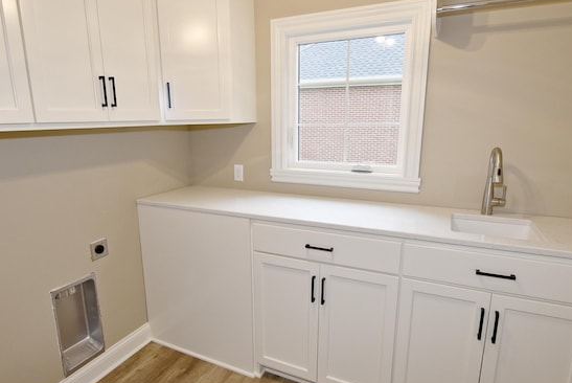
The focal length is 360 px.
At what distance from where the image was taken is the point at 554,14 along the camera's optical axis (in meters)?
1.66

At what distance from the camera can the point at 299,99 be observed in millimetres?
2286

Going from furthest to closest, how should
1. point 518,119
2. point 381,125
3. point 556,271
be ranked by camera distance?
point 381,125 → point 518,119 → point 556,271

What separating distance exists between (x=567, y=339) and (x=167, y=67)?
2.14m

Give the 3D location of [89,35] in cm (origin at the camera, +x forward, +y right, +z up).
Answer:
(150, -85, 67)

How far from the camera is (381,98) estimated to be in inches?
82.2

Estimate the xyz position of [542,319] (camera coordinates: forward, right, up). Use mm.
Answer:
(1424, 992, -499)

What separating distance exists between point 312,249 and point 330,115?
910mm

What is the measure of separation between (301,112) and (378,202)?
0.75m

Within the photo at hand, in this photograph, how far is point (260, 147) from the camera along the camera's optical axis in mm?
2368

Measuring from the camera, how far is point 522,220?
5.77ft

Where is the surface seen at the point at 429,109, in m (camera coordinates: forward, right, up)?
(1.93, 0.76, 0.43)

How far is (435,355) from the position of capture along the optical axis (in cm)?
161

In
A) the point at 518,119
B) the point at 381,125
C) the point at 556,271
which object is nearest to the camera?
the point at 556,271

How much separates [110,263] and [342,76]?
1.76m

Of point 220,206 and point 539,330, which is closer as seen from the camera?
point 539,330

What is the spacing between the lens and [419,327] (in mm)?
1614

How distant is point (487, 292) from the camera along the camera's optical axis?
1474 millimetres

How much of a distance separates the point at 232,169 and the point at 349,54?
1.05 metres

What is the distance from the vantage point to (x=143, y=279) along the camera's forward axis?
2.27 meters

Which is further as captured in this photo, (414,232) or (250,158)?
(250,158)

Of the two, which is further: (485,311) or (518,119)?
(518,119)

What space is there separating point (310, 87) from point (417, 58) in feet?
2.08
